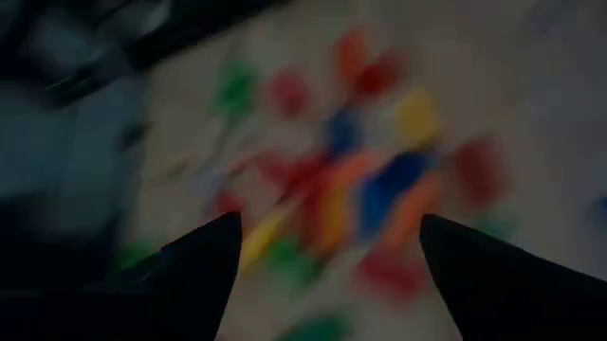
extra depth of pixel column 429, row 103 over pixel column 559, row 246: 3.6 inches
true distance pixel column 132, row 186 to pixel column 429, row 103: 19.4 inches
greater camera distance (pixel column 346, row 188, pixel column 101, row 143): pixel column 101, row 143
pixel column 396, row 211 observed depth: 13.6 inches
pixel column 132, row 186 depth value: 20.9 inches
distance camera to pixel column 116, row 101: 25.1 inches
